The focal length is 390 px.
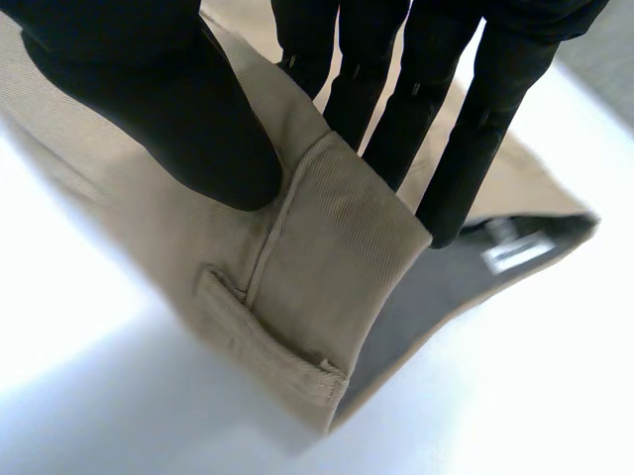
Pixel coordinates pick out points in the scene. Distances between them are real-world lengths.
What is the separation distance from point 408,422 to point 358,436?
2.8cm

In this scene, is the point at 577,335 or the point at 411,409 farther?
the point at 577,335

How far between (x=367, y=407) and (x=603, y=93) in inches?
26.33

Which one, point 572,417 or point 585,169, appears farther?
point 585,169

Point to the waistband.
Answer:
(337, 257)

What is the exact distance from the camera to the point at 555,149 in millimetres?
422

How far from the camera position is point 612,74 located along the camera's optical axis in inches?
22.98

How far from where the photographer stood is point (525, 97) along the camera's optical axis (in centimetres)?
47.6

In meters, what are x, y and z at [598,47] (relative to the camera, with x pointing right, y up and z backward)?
(0.433, 0.284, -0.587)

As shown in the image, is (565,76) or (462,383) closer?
(462,383)

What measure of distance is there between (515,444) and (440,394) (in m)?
0.046

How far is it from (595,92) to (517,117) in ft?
0.959

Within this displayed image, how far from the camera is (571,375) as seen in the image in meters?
0.236

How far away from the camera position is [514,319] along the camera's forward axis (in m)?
0.245

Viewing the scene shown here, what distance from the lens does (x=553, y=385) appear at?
226 mm

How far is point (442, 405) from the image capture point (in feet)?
0.619

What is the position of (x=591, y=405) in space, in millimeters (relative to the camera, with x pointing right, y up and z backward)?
(165, -101, -229)

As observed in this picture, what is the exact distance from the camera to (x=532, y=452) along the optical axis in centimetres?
19.4
